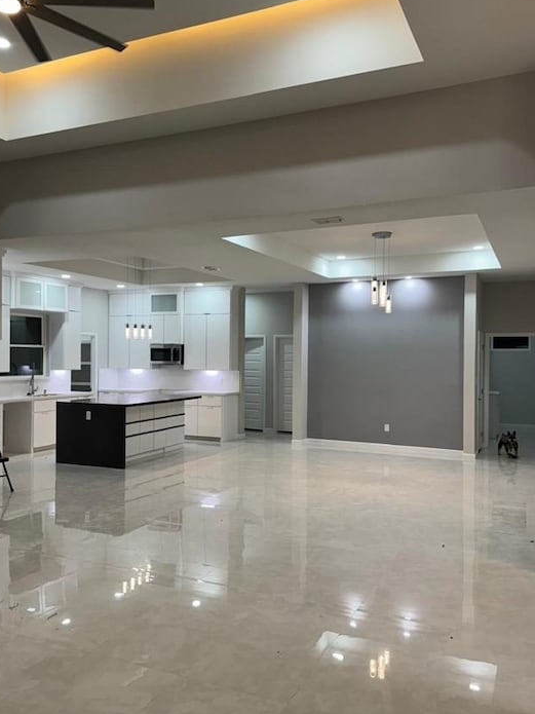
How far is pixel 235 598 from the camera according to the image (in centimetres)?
367

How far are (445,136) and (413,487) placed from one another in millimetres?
4203

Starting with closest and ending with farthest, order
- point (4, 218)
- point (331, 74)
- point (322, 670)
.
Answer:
point (322, 670)
point (331, 74)
point (4, 218)

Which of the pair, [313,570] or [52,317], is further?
[52,317]

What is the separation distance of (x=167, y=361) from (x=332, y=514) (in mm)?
6208

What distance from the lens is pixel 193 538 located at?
486 centimetres

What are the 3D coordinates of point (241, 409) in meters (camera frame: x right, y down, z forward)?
(-0.49, 1.00, 11.33)

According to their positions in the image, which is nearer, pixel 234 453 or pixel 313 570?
pixel 313 570

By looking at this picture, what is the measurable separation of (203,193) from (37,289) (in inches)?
216

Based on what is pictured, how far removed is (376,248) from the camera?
8.87 meters

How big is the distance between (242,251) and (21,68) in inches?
123

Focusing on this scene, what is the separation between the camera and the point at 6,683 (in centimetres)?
265

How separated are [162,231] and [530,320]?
6.84 m

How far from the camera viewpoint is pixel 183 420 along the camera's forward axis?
31.9 ft

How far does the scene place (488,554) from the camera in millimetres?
4645

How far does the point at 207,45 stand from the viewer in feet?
15.3

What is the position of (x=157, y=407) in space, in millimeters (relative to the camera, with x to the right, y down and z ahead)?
(-1646, 753, 8883)

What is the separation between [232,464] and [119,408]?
180cm

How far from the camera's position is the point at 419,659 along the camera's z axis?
2.97 meters

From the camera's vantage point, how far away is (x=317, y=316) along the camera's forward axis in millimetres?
10700

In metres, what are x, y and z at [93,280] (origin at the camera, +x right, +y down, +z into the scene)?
(-3.06, -1.34, 10.43)

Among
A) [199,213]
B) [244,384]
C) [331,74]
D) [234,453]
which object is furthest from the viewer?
[244,384]

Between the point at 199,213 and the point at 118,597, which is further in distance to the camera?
the point at 199,213
